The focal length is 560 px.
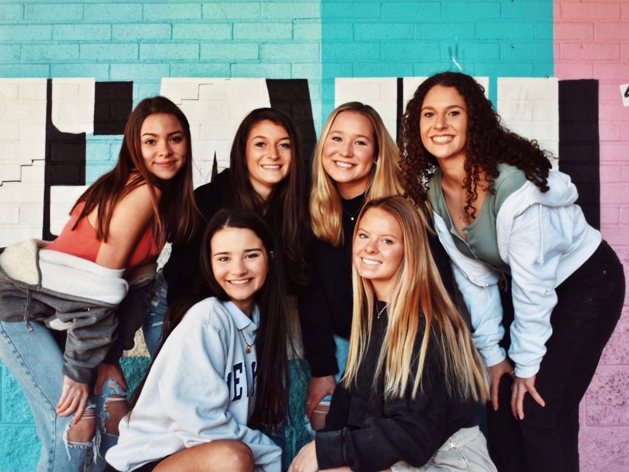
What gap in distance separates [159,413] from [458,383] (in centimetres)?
112

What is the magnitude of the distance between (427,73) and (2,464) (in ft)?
11.1

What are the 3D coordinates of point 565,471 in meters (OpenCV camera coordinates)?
(1.02, 0.96, 2.29)

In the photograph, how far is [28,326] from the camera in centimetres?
241

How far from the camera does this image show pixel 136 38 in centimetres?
325

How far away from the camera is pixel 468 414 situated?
2061mm

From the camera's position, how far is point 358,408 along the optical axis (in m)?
2.19

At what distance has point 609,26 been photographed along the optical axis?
3.28 metres

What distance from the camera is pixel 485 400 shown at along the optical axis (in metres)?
2.20

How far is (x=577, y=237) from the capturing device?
2303 mm

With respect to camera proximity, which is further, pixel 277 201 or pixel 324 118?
pixel 324 118

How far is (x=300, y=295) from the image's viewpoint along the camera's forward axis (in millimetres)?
2693

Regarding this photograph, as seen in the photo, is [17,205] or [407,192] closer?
[407,192]

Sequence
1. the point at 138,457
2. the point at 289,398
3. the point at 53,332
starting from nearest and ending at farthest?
the point at 138,457 < the point at 53,332 < the point at 289,398

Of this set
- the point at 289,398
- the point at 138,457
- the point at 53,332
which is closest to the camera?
the point at 138,457

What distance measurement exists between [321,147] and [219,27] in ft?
3.76

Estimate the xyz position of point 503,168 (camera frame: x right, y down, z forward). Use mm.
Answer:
(747, -267, 2226)

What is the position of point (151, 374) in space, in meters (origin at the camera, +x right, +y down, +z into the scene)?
(-0.62, 0.53, 2.12)

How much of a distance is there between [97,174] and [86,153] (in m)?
0.14

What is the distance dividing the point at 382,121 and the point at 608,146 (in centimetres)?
152

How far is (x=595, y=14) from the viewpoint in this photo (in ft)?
10.8

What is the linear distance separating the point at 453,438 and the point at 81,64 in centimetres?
283

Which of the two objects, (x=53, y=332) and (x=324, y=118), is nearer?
(x=53, y=332)
